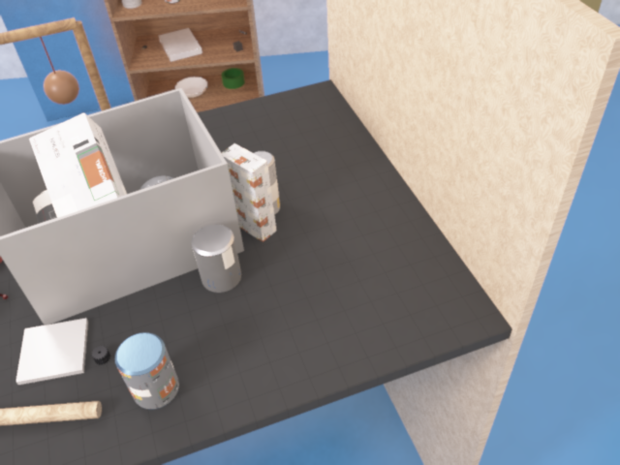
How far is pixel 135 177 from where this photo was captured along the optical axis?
4.182 ft

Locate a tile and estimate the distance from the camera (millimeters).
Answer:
[52, 351], 1037 millimeters

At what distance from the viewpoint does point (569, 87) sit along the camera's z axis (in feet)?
2.381

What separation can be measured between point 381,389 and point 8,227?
1.280 m

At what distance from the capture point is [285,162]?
4.475 ft

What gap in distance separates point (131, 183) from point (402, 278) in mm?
596

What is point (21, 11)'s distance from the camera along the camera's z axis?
2.688 metres

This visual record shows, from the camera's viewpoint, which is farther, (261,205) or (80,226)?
(261,205)

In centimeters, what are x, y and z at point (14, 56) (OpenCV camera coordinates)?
(-159.4, -94.7, 329.5)

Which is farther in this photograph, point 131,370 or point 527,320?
point 527,320

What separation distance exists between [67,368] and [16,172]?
0.394 meters

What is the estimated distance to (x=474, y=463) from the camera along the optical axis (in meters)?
1.410

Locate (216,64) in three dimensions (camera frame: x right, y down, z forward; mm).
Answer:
(-382, -688, 2503)

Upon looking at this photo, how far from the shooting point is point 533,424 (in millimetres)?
1855

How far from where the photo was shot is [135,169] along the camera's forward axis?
4.136 ft

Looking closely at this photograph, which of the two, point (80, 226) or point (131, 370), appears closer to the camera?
point (131, 370)

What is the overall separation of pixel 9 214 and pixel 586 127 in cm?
96.2

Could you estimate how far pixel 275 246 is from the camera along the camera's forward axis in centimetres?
119.0
